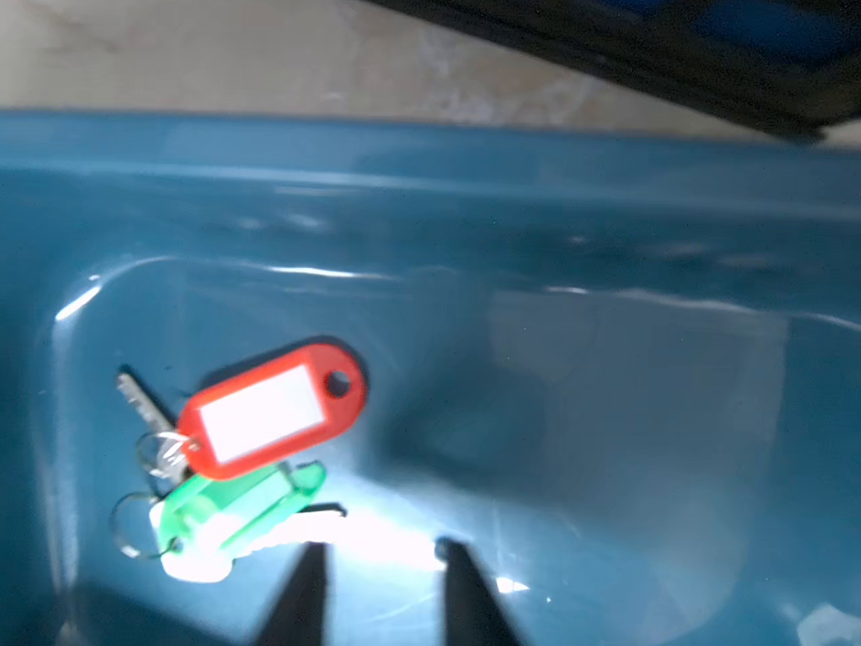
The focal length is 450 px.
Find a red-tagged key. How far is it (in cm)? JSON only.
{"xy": [295, 401], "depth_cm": 11.3}
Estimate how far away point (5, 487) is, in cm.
11.9
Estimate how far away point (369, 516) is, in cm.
11.9
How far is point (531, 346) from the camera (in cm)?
10.8
